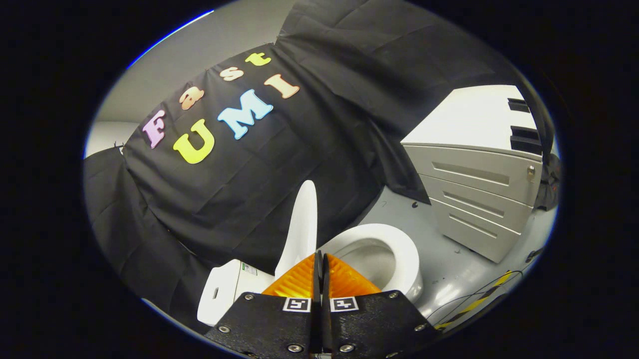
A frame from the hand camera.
### Based on this photo, what's the distance between pixel 285,132 and the grey floor at 449,264?
(a) 801 millimeters
(b) 3622 millimeters
(c) 1324 millimeters
(d) 2190 millimeters
(c) 1324 millimeters

### Find the distance between the grey floor at 449,264 and the camera.
(a) 467 millimeters
(b) 1270 millimeters
(c) 2093 millimeters
(d) 770 millimeters
(a) 467 millimeters

### What's the z-distance of pixel 304,175 from the camera?
(a) 2256 millimeters
(b) 1127 millimeters
(b) 1127 millimeters

